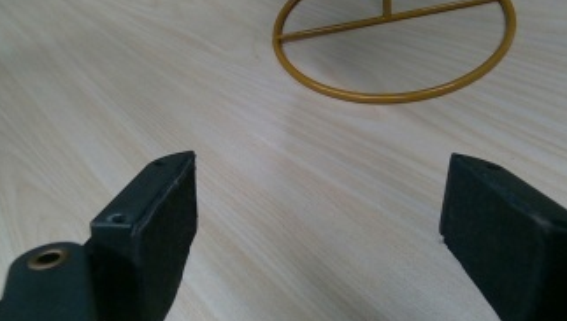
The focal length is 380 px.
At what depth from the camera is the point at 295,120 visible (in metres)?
0.226

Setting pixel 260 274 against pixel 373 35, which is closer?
pixel 260 274

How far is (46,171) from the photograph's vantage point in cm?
24.0

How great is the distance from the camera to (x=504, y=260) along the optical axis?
0.254ft

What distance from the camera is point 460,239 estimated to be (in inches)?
3.67

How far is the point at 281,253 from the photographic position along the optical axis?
0.179 meters

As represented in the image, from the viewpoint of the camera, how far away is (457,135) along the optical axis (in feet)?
0.650

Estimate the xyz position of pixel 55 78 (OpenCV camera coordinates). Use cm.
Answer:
(-18.3, -6.6, 30.2)

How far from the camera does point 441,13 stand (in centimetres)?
25.7

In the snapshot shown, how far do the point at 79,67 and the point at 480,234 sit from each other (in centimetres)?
31.5

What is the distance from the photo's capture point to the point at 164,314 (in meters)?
0.078

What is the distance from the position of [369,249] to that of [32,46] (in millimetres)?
346

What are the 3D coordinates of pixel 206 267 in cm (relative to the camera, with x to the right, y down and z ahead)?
(-3.6, 5.0, 18.1)

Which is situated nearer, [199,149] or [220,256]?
[220,256]

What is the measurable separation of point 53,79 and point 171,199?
28.2 cm

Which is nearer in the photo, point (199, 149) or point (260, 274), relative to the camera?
point (260, 274)

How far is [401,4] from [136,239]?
0.265 meters
